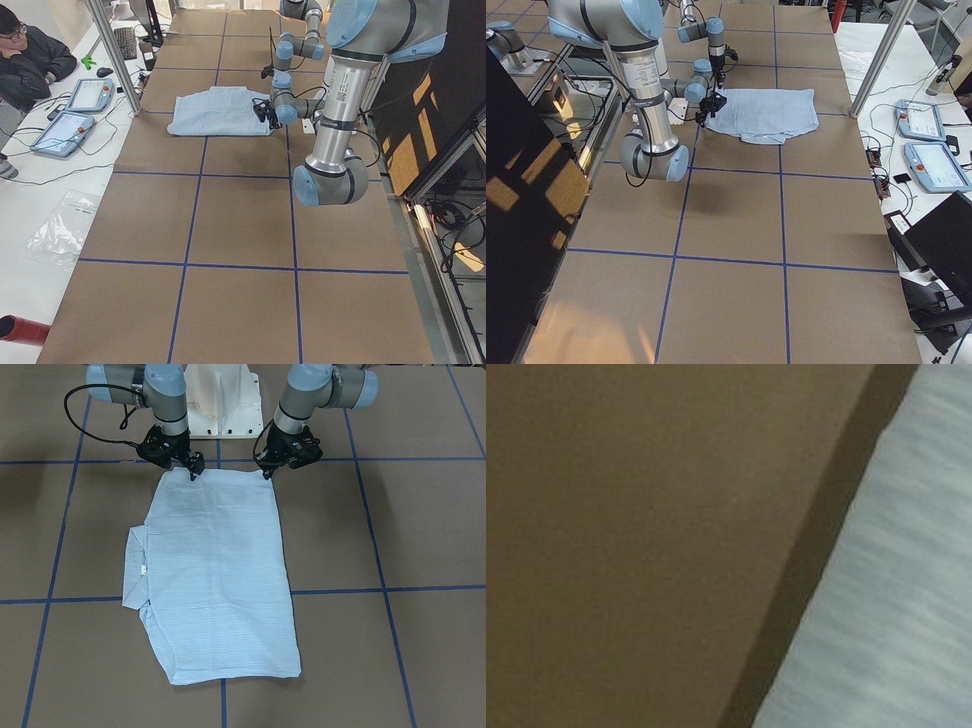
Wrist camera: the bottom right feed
Question: what depth is the spot at (587, 429) at
(in cm) Tell me briefly.
Answer: From where the picture was taken, the spot at (587, 429) is about 15.8 centimeters away.

Question: what depth is the spot at (790, 386) at
(in cm) Tell me briefly.
Answer: From where the picture was taken, the spot at (790, 386) is about 16.6 centimeters away.

Question: what depth is the spot at (831, 549) at
(in cm) Tell me briefly.
Answer: From where the picture was taken, the spot at (831, 549) is about 16.6 centimeters away.

Question: what depth is the spot at (732, 574) at
(in cm) Tell me briefly.
Answer: From where the picture was taken, the spot at (732, 574) is about 16.3 centimeters away.

Question: what depth is the spot at (675, 646) at
(in cm) Tell me briefly.
Answer: From where the picture was taken, the spot at (675, 646) is about 16.1 centimeters away.

Question: what depth is the spot at (713, 551) at
(in cm) Tell me briefly.
Answer: From where the picture was taken, the spot at (713, 551) is about 16.2 centimeters away.

Question: Distance of the spot at (587, 429) relative to the spot at (675, 646) in cm? Tell me briefly.
Answer: The spot at (675, 646) and the spot at (587, 429) sit about 4.5 centimeters from each other.

Question: Is the spot at (831, 533) more than 30 centimeters from where the picture was taken? Reply YES or NO.
Answer: NO

